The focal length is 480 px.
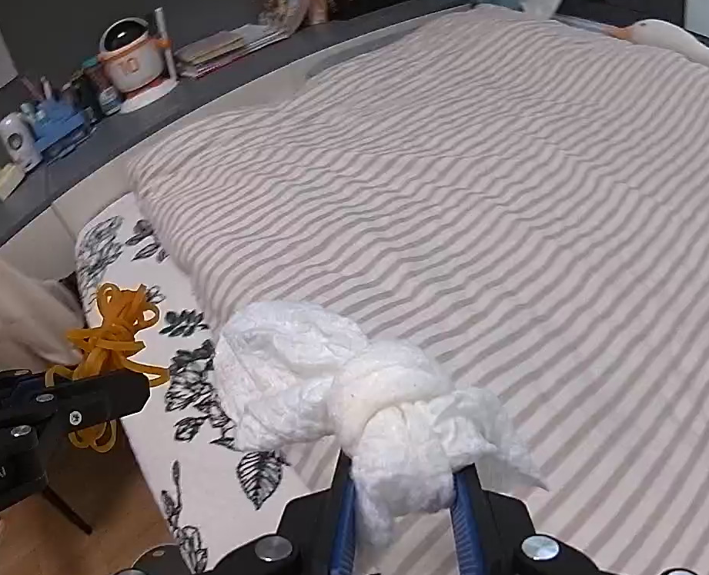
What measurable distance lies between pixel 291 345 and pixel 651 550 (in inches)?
11.76

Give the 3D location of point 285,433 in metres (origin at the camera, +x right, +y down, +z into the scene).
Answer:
(-0.019, 0.039, 0.123)

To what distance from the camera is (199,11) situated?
1.195 meters

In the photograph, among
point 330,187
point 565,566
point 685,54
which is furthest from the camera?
point 685,54

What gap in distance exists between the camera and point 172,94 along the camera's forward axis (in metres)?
1.097

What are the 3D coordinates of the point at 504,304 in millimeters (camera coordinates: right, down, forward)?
(149, 16, 456)

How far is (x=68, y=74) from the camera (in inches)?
41.17

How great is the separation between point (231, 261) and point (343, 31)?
902 millimetres

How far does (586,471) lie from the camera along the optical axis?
0.985 ft

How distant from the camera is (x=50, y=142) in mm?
1026

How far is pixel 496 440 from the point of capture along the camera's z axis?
10.4cm

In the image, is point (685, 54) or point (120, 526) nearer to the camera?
point (685, 54)

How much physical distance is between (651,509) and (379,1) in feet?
4.722

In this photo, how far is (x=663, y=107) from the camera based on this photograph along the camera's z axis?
26.67 inches

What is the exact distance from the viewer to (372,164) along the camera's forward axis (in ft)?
2.248

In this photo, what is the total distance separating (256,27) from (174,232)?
0.910m

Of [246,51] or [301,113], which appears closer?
[301,113]

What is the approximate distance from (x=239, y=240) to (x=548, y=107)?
57.0cm

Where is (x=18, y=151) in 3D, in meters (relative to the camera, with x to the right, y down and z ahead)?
(-0.913, -0.395, 1.009)

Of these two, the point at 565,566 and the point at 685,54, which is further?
the point at 685,54

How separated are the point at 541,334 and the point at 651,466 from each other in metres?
0.167

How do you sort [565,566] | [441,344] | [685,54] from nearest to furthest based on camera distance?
[565,566] → [441,344] → [685,54]

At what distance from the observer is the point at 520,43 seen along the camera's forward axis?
901mm
